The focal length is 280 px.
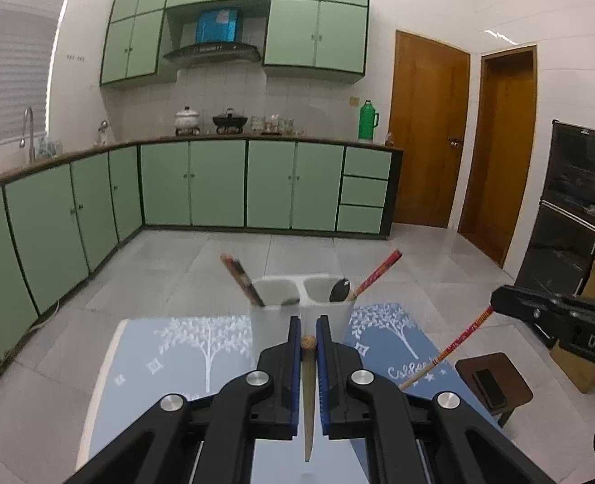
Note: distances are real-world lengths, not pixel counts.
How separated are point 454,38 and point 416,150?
1.42 metres

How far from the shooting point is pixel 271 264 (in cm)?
179.7

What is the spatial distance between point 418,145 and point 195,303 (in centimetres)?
245.2

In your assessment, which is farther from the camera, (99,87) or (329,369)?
(99,87)

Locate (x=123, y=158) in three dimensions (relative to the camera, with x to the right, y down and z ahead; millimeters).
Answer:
(-1324, -639, 1753)

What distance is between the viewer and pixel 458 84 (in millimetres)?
2205

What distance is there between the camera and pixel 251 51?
5.873 feet

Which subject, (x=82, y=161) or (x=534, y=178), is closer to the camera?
(x=82, y=161)

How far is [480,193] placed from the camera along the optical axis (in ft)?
8.19

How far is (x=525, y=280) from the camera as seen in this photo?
127.9 cm

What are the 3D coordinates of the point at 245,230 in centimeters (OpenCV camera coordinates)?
(-42.8, -9.5, 227.7)

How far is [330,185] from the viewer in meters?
2.10

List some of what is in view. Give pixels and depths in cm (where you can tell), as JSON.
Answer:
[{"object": "white two-compartment holder", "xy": [303, 306], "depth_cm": 36.1}, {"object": "dark spoon", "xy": [339, 290], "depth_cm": 41.3}, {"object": "plain wooden chopstick", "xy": [307, 397]}]

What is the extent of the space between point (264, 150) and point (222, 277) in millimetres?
992

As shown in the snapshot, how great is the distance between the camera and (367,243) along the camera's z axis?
2.23m

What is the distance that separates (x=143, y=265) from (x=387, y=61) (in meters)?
2.70

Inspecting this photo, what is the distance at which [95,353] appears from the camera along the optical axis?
2.989 ft

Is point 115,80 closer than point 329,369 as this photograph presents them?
No
